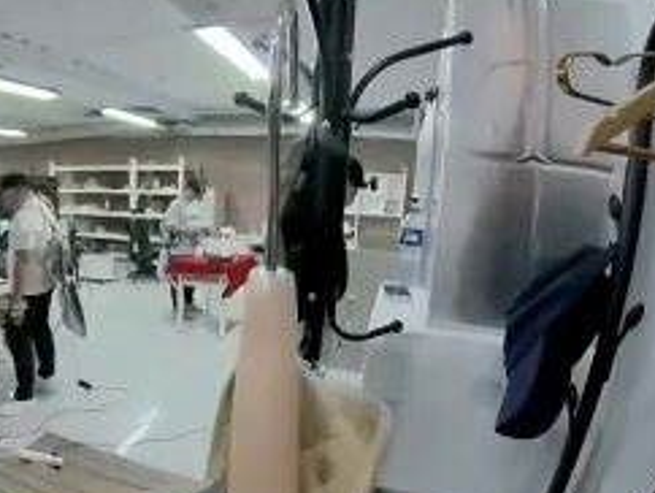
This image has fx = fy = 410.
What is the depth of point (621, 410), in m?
0.705
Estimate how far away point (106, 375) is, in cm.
306.8
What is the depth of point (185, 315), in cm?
445.1
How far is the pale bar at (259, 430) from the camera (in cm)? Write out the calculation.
Physical size ≈ 1.4 cm
Endpoints: (232, 430), (300, 431)
Size in the image = √((300 - 232)² + (431 - 430)²) = 68 px
Distance = focal length × physical size / size in the image = 410 × 1.4 / 68 = 8.4 cm
